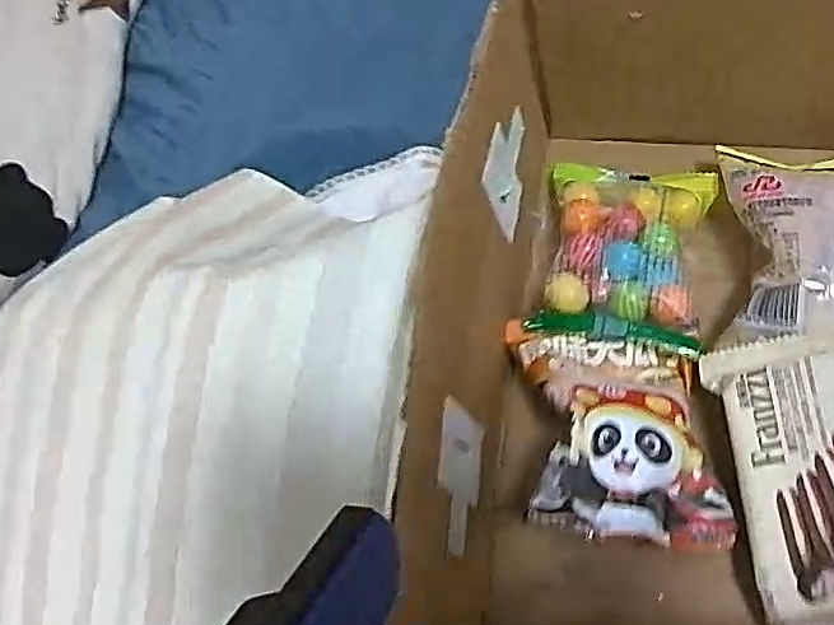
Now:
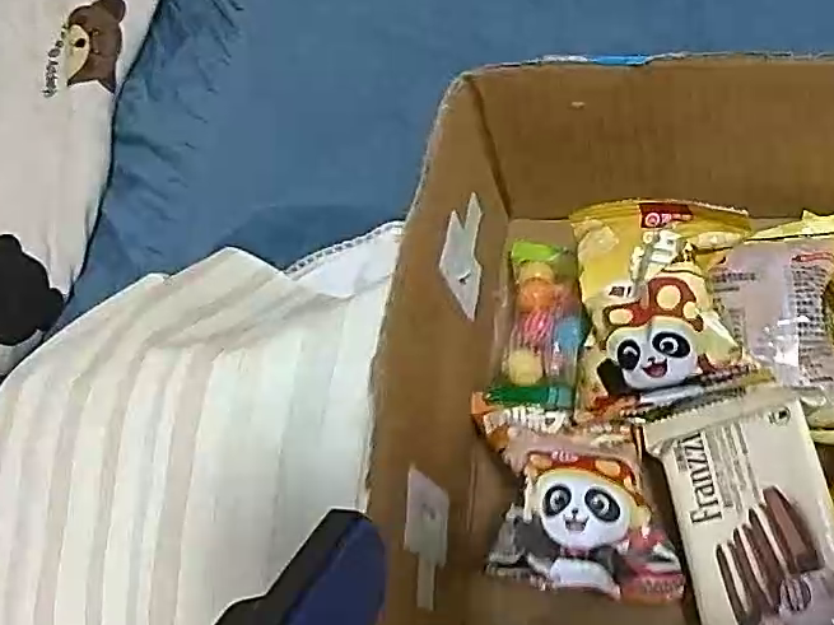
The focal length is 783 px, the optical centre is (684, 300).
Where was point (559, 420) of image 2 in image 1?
[603, 351]
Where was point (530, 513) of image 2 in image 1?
[577, 454]
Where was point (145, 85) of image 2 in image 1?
[159, 15]
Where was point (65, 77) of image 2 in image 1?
[77, 4]
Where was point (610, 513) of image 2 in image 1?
[662, 454]
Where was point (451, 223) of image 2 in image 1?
[495, 136]
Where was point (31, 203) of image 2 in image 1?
[38, 131]
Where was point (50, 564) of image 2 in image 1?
[45, 501]
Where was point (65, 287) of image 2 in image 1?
[71, 217]
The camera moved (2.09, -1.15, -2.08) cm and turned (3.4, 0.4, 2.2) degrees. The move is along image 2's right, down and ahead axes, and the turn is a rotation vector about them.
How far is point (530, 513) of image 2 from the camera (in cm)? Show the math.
Same point in image 1: (577, 454)
Lens distortion: too large to triangulate
Estimated depth ≈ 29.3 cm
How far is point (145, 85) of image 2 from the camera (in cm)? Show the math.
Same point in image 1: (159, 15)
Lens distortion: too large to triangulate
Estimated depth ≈ 92.8 cm
